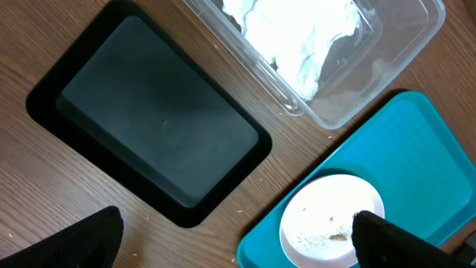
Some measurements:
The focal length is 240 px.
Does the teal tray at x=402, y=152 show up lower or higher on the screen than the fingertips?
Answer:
Higher
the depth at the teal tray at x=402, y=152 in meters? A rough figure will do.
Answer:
0.41 meters
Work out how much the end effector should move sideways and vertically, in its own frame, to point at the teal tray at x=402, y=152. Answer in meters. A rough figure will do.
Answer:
Right by 0.28 meters, then down by 0.14 meters
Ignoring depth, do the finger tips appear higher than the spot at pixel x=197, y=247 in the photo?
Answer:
Yes
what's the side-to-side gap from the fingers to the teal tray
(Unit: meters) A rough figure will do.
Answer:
Right by 0.28 meters
